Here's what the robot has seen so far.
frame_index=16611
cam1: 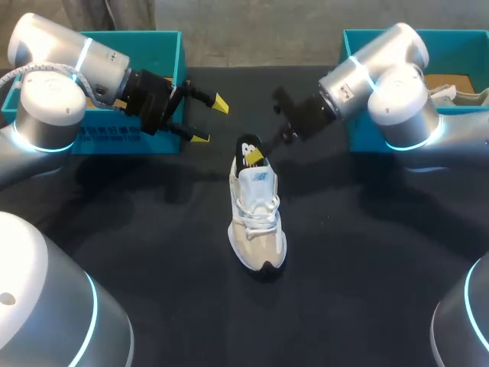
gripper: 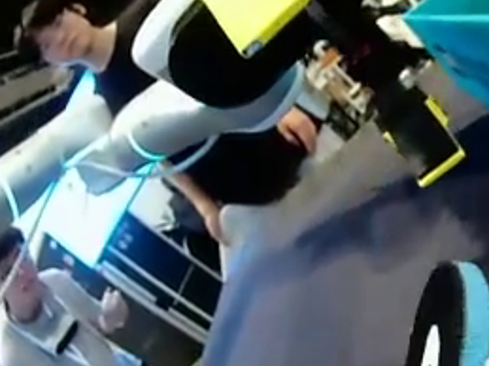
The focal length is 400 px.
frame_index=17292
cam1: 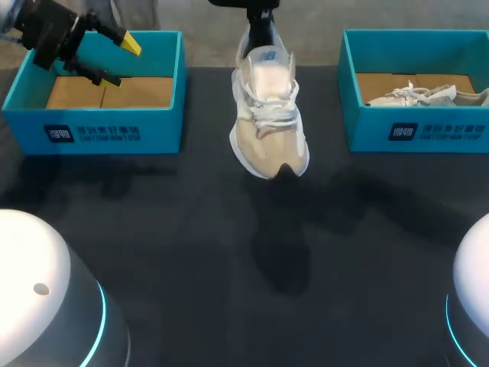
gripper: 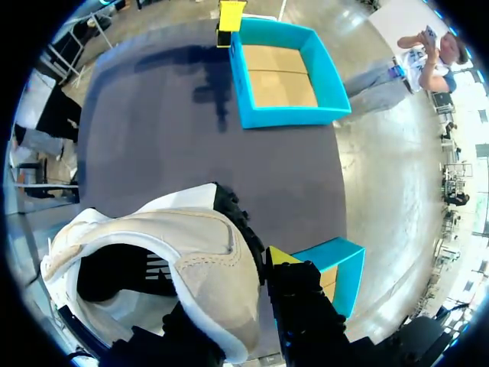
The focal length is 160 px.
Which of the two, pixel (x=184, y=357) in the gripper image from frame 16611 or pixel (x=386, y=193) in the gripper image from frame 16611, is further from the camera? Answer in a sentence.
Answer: Pixel (x=184, y=357) in the gripper image from frame 16611 is the farther one.
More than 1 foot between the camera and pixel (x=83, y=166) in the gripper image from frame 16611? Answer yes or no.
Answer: Yes
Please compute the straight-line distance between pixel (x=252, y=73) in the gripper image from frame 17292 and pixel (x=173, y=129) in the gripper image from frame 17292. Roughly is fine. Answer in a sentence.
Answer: It's about 1 foot.
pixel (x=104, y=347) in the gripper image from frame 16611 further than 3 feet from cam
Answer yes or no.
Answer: Yes
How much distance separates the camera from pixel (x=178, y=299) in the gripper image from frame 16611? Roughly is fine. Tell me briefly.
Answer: Looks like 10 feet.
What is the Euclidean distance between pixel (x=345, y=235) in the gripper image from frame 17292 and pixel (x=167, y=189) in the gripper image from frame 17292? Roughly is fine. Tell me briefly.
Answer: 2 feet
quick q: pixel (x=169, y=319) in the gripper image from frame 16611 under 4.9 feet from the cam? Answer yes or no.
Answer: No
